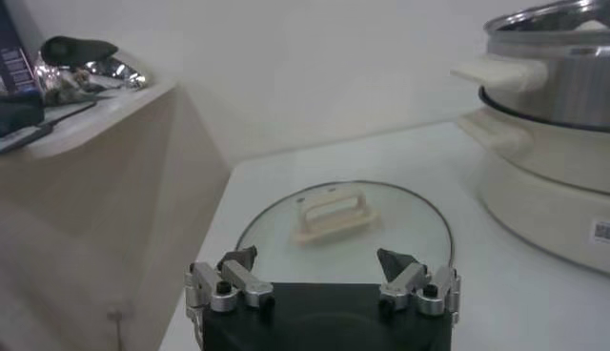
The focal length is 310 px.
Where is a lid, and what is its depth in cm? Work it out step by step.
Position in the image: (318, 234)
Edges: (244, 232), (450, 232)
Span in the image = 450 - 244 = 206 px
Actual span ≈ 28.3 cm
Distance = focal length × actual span / span in the image = 310 × 28.3 / 206 = 42.6 cm
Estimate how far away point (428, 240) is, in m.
0.38
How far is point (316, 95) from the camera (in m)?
0.65
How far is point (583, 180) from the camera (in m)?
0.27
